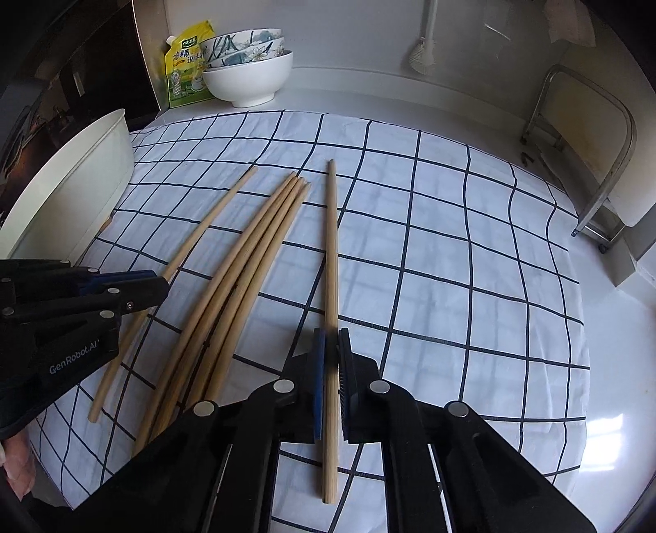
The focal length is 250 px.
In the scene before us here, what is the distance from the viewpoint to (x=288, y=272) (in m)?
0.150

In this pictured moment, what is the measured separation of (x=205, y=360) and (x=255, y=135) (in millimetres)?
222

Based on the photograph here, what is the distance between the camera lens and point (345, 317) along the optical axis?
0.135m

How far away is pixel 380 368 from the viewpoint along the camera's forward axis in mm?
121

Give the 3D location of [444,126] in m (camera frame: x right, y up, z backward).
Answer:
(0.155, 0.207, -0.269)

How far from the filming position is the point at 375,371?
86 mm

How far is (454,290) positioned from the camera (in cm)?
14.2

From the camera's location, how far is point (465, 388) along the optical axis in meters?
0.112

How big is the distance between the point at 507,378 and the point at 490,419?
2.7 cm

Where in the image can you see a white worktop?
[615, 410]

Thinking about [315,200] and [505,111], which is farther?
[505,111]

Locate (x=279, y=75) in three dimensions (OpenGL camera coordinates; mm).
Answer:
(-67, 276, -253)

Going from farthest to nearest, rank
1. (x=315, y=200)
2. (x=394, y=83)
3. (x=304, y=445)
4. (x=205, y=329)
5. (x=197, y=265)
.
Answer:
(x=394, y=83)
(x=315, y=200)
(x=197, y=265)
(x=205, y=329)
(x=304, y=445)

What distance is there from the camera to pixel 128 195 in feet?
0.658

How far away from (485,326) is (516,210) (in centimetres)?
12.6

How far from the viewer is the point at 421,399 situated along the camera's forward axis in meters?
0.112

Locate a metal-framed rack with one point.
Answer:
(595,164)

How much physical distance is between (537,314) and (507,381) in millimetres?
57

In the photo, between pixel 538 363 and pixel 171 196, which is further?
pixel 171 196
